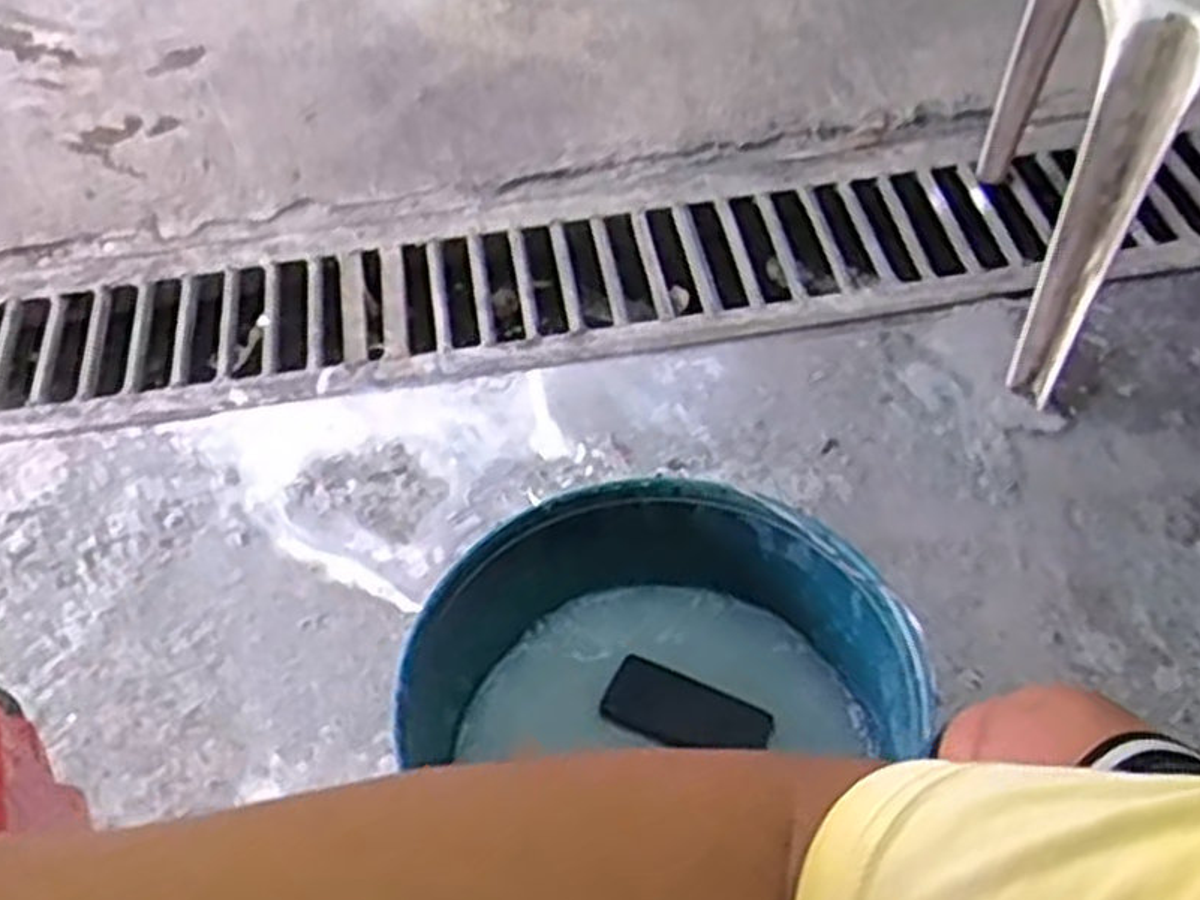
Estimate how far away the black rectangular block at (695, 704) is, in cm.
78.0
